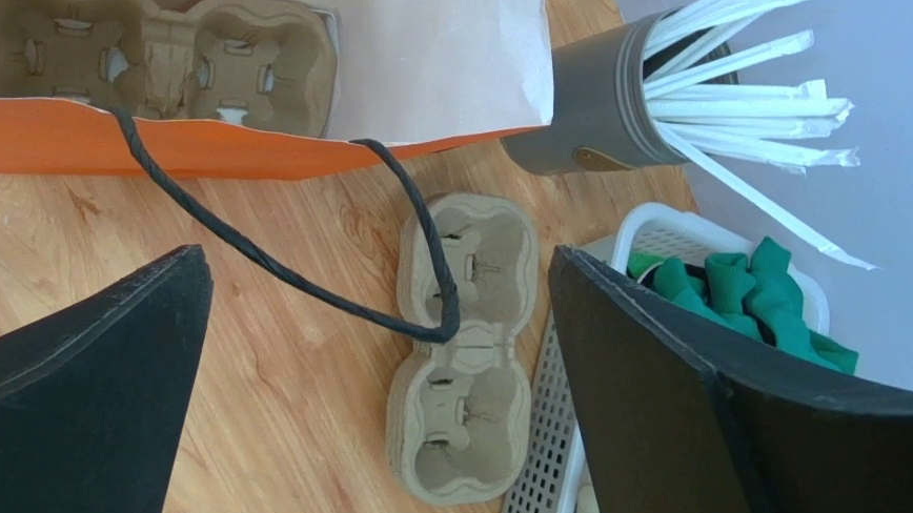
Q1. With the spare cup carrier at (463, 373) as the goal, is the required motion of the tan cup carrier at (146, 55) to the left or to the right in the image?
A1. right

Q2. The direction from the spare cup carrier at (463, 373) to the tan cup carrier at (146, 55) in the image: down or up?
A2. up

